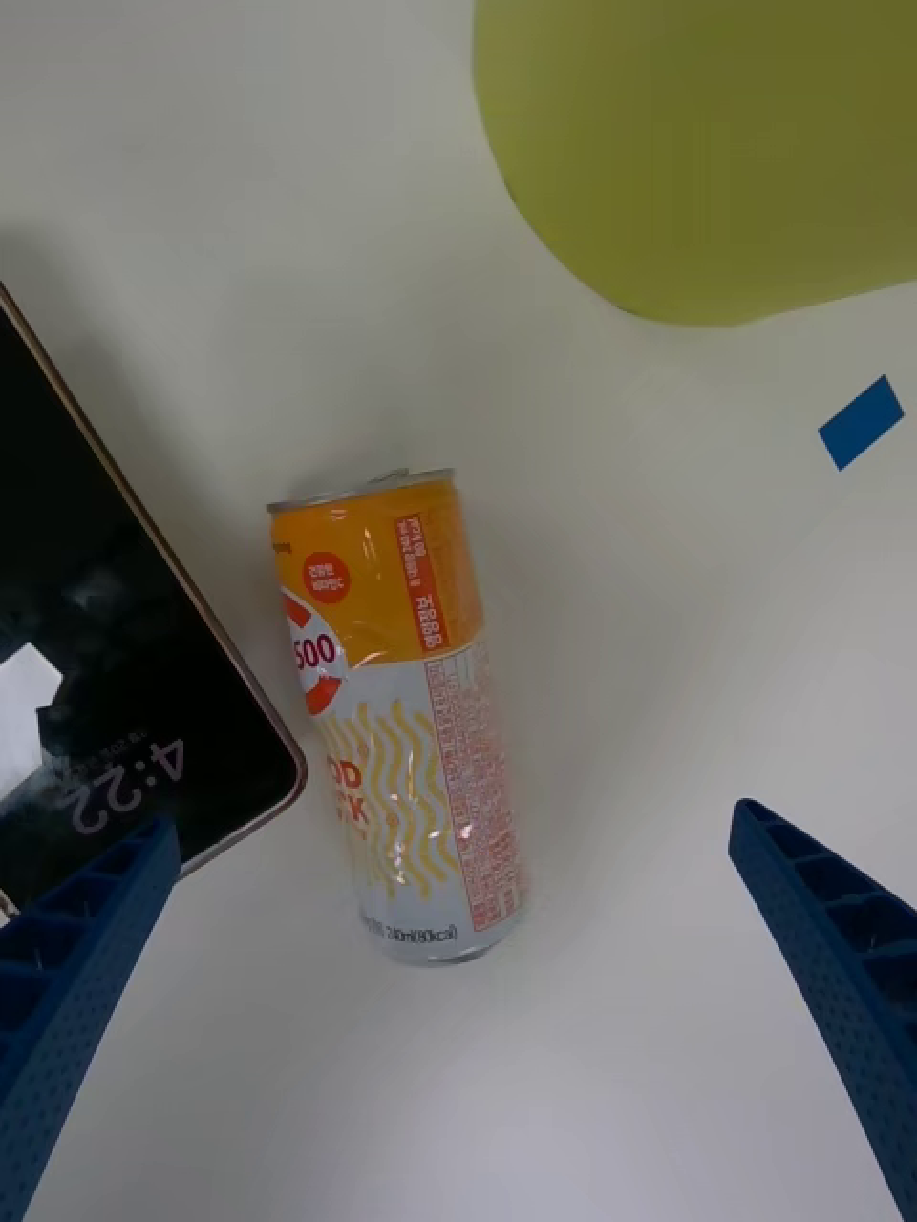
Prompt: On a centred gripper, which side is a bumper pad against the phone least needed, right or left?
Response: right

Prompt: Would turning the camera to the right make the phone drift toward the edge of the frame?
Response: yes

